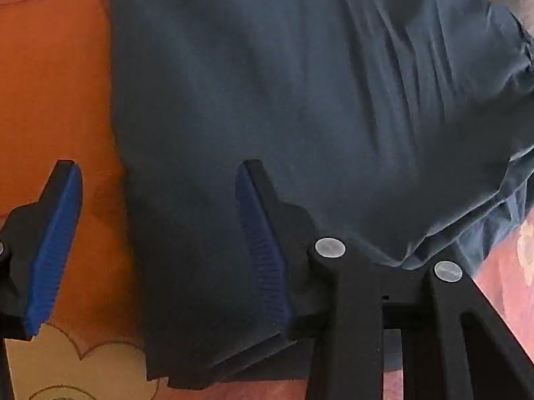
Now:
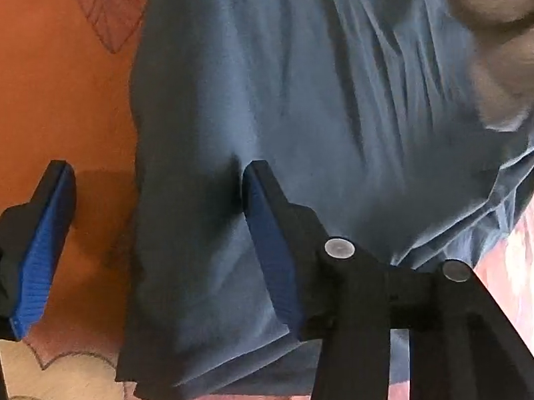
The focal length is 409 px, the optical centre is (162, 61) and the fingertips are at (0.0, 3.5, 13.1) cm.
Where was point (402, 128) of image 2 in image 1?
[415, 123]
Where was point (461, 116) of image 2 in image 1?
[472, 109]
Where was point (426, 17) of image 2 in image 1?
[437, 13]
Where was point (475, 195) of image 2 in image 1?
[486, 187]
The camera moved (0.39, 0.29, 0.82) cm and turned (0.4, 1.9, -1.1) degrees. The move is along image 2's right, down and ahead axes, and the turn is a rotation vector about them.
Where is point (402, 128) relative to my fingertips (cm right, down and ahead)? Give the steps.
Same point in image 1: (415, 123)
Lens distortion: too large to triangulate
Depth by eye ≈ 19.1 cm
Right of the camera ≈ 12.9 cm
Down from the camera ≈ 3.6 cm
Offset = (right, down, depth) - fingertips = (12.9, 3.6, 19.1) - (0.0, 3.5, 13.1) = (12.9, 0.1, 6.0) cm
Between the fingers? no
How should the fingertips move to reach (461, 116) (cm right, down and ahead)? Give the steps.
Same point in image 1: (472, 109)
Lens distortion: too large to triangulate
Depth by eye ≈ 22.5 cm
Right of the camera ≈ 20.6 cm
Down from the camera ≈ 3.8 cm
Offset = (right, down, depth) - fingertips = (20.6, 3.8, 22.5) - (0.0, 3.5, 13.1) = (20.6, 0.3, 9.4) cm
Between the fingers? no
